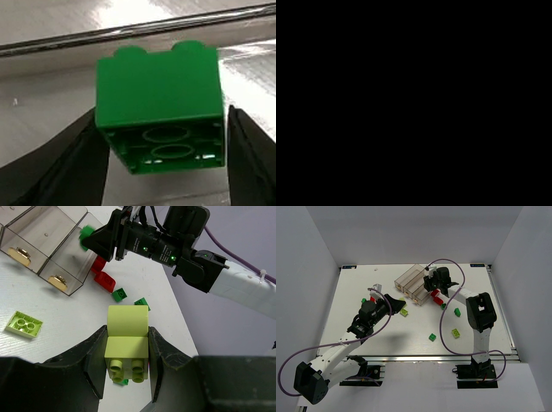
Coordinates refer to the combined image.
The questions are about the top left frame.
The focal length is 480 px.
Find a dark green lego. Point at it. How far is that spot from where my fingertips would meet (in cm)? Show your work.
Where the fingertips would meet: at (166, 120), depth: about 14.9 cm
Dark green lego: at (159, 90), depth: about 12.6 cm
Forward = object depth - fingertip depth = 12.6 - 14.9 = -2.3 cm
Right of the fingertips: about -0.1 cm
Down from the fingertips: about -1.0 cm
Total distance = sqrt(forward^2 + right^2 + down^2) = sqrt((-2.3)^2 + (-0.1)^2 + (-1.0)^2) = 2.5 cm
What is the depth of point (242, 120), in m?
0.133
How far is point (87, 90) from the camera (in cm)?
22.7
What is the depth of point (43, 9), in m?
0.232
